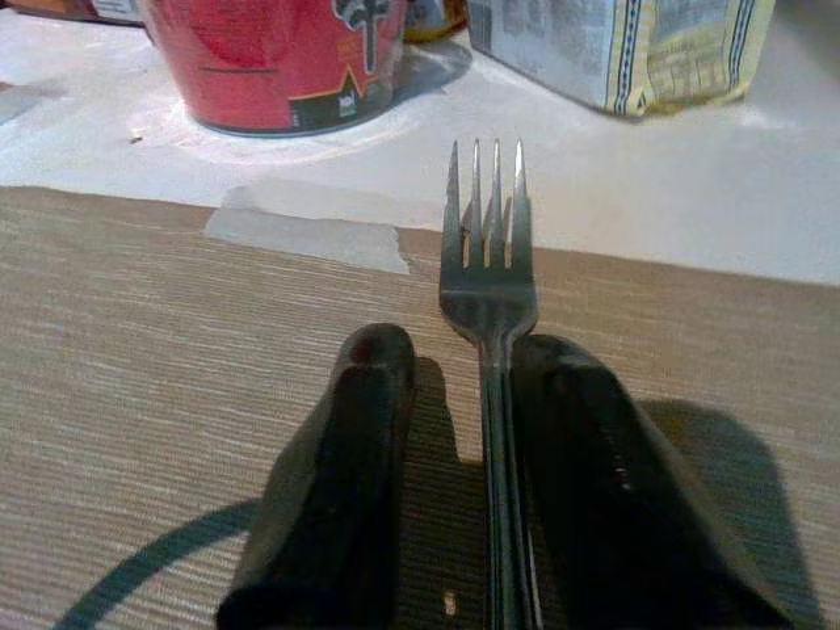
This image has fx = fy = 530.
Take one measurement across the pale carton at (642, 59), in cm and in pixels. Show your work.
Physical size ≈ 12.3 cm
Endpoints: (496, 59), (759, 59)
Apparent size = 759 - 496 = 263 px
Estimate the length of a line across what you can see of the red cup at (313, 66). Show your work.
Physical size ≈ 9.9 cm
Endpoints: (168, 66), (399, 66)
Apparent size = 399 - 168 = 231 px
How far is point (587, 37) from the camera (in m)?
0.220
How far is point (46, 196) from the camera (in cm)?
18.7
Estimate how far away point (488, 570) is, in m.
0.088
